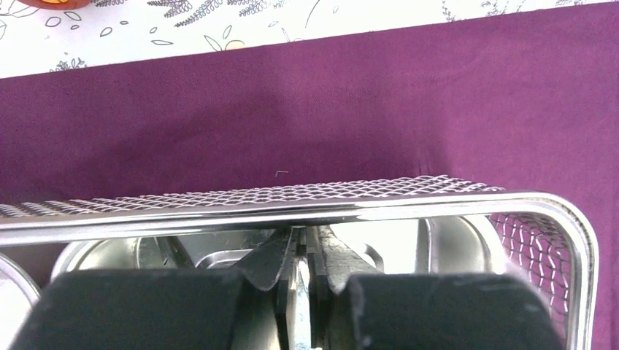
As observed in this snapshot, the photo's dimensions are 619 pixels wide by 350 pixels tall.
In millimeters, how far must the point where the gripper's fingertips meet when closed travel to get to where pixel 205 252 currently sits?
51

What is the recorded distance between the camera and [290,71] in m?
0.147

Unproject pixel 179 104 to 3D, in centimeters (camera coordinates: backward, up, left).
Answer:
(-14.4, 3.4, 6.1)

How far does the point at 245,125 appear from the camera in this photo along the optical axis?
5.85 inches

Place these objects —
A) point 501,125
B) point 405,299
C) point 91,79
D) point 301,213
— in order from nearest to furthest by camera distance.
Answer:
point 405,299 < point 301,213 < point 91,79 < point 501,125

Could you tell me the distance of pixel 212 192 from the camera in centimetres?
14.4

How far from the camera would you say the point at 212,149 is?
14.9 cm

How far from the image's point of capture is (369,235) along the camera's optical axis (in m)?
0.159

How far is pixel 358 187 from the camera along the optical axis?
0.134 m

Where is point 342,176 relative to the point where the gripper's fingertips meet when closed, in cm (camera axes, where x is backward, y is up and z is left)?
(-0.7, 1.9, -1.8)

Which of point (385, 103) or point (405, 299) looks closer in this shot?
point (405, 299)

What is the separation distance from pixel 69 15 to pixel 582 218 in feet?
0.687

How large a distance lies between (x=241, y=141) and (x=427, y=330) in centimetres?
13.1

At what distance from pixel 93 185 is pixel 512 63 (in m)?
0.213

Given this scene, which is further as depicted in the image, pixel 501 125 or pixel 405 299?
pixel 501 125

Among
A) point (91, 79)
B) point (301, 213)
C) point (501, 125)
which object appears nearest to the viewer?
point (301, 213)

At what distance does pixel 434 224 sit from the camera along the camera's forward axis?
15.4 cm

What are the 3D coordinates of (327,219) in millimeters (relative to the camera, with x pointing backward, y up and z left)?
(-87, -11, -5)

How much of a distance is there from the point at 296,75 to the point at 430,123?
0.070 metres

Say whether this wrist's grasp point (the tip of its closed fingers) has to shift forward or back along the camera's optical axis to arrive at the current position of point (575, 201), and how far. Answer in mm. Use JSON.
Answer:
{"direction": "forward", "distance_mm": 22}

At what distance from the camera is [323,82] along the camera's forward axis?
0.488ft

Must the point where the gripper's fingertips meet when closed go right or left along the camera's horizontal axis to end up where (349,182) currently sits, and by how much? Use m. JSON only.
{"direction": "right", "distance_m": 0.021}

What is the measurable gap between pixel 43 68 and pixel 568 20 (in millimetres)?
249

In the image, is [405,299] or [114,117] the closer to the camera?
[405,299]

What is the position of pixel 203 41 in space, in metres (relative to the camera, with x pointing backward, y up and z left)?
(-0.142, 0.062, 0.049)

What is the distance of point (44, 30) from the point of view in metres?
0.135

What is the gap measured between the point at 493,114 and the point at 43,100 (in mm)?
214
